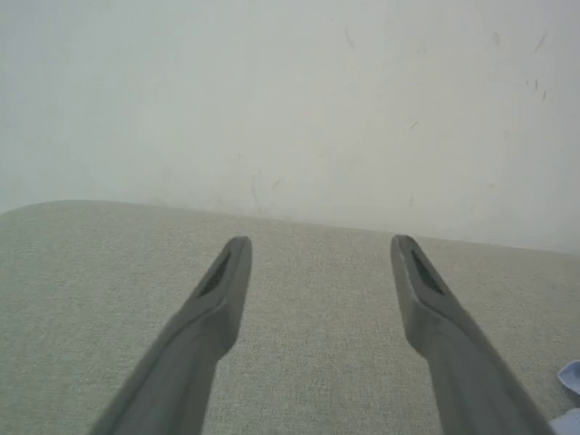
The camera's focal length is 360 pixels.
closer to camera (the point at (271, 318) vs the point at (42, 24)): The point at (271, 318).
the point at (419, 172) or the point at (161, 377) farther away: The point at (419, 172).
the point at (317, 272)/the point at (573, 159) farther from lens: The point at (573, 159).
